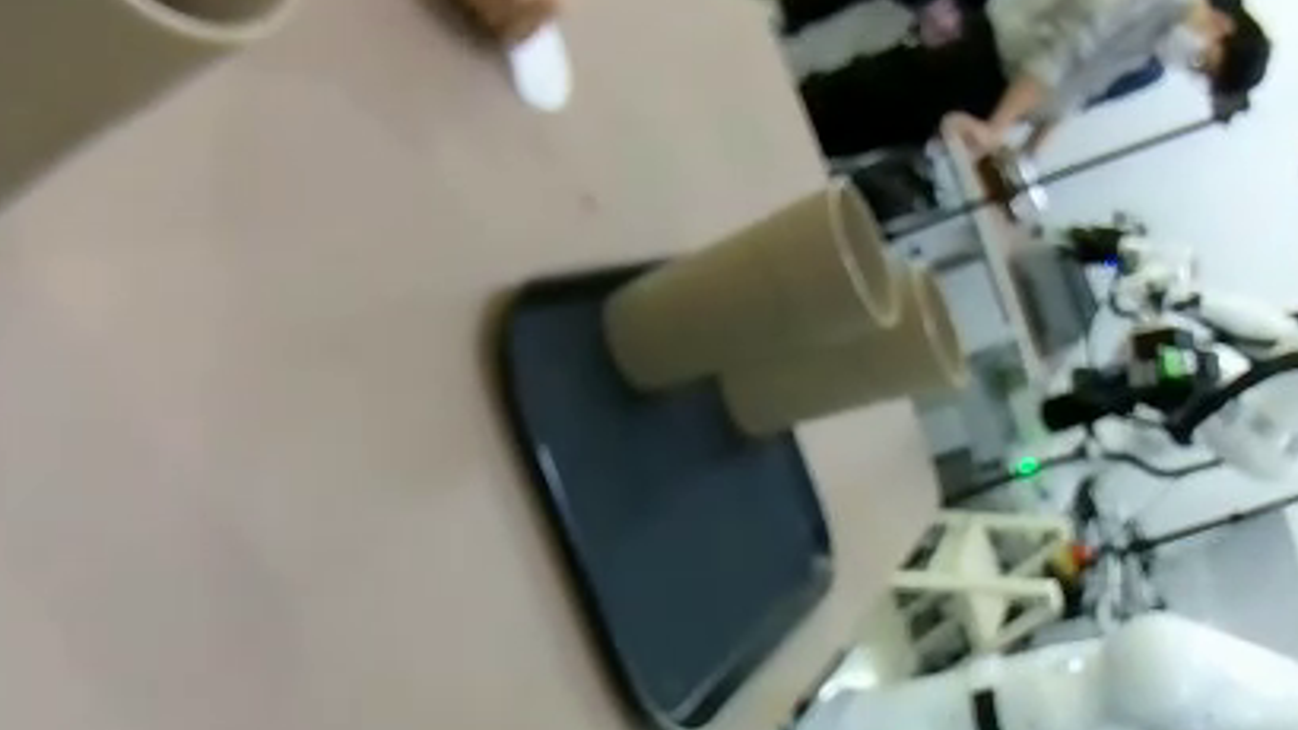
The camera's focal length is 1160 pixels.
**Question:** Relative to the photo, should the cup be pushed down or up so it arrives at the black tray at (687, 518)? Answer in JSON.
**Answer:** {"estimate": "down"}

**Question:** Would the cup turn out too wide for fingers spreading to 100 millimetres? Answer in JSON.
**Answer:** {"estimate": false}

